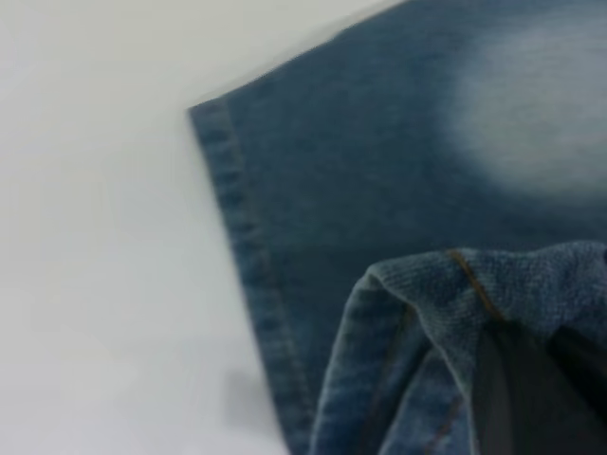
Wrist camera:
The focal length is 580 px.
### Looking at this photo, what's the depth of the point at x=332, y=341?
10.8 inches

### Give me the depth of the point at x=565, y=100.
11.1 inches

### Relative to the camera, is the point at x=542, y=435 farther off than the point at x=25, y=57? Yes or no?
no

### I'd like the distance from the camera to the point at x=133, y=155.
11.9 inches

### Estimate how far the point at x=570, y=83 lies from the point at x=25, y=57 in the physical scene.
11.1 inches

